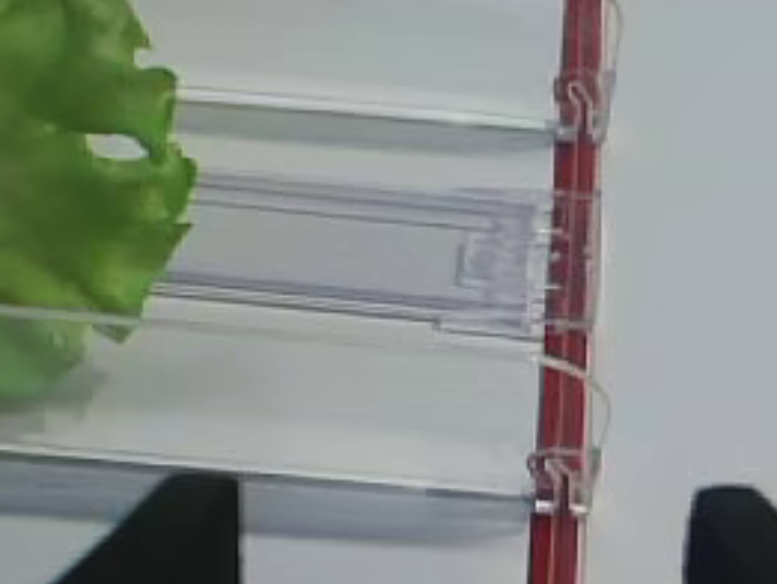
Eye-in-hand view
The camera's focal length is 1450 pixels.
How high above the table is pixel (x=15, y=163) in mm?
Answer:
approx. 55 mm
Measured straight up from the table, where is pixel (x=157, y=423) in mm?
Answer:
approx. 0 mm
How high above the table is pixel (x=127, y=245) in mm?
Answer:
approx. 43 mm
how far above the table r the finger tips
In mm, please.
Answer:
approx. 169 mm
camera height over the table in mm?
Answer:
approx. 282 mm
